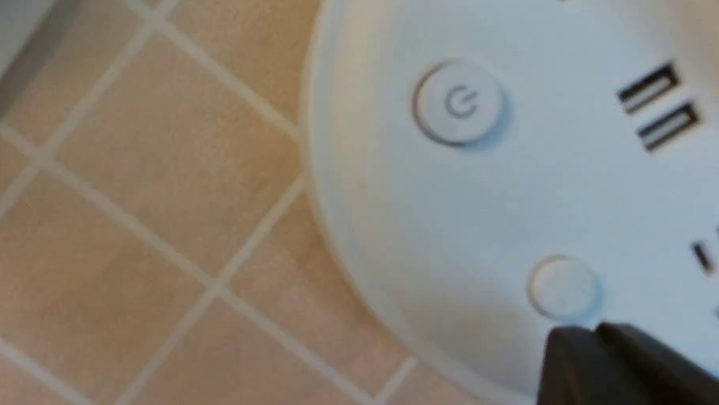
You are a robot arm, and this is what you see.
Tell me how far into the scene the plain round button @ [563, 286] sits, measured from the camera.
0.137 meters
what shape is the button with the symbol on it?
round, like a circle
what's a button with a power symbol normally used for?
it's normally used to turn a device on or off.
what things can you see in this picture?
a white device with two buttons and some dark slots, a tiled floor, a dark object at the bottom edge and a bit of something pale in the top left corner.
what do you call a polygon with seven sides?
a polygon with seven sides is called a heptagon.
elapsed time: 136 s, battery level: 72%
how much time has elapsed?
136 s
